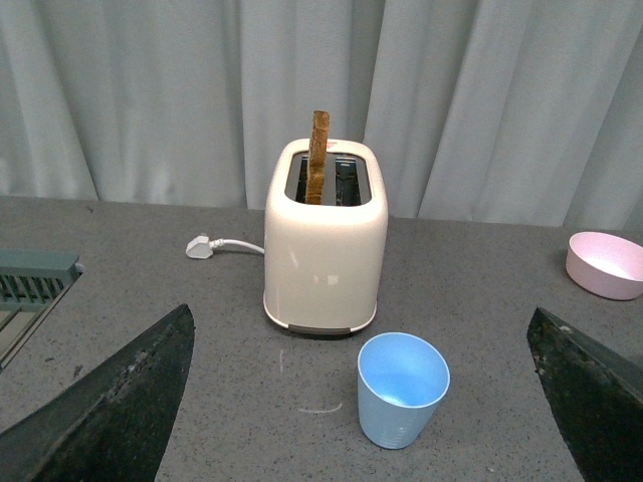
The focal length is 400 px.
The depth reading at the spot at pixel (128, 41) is 59 cm.
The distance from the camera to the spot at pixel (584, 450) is 8 cm.
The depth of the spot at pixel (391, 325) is 50 cm.
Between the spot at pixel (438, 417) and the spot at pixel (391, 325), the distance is 13 cm.
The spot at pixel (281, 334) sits 47 cm from the camera.
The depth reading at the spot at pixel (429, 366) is 37 cm.
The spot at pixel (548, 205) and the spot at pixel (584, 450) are 72 cm apart.
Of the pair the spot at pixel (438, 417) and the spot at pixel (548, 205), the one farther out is the spot at pixel (548, 205).
